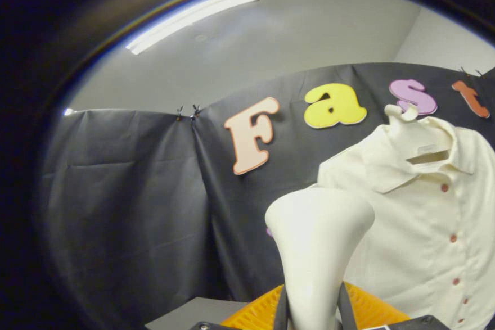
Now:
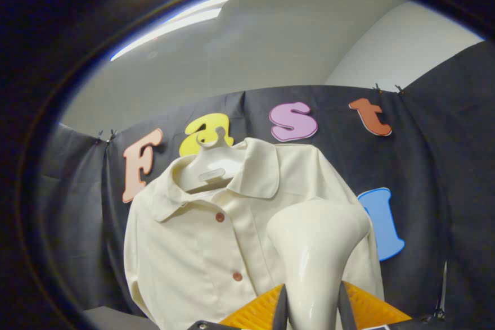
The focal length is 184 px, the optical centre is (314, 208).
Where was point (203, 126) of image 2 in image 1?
[326, 95]
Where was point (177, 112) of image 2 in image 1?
[280, 83]
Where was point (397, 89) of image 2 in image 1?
[478, 74]
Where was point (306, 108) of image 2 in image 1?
[421, 86]
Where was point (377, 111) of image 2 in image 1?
[474, 93]
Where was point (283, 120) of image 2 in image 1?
[405, 95]
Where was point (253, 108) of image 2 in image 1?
[370, 81]
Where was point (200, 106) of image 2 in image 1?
[309, 77]
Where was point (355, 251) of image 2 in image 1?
out of view
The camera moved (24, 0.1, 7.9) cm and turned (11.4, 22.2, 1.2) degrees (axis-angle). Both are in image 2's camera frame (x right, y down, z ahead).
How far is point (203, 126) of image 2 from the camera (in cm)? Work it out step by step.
Match in image 1: (326, 95)
Lens distortion: too large to triangulate
Depth by eye ≈ 58.7 cm
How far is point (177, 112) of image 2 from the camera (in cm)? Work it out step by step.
Match in image 1: (280, 83)
Lens distortion: too large to triangulate
Depth by eye ≈ 57.7 cm
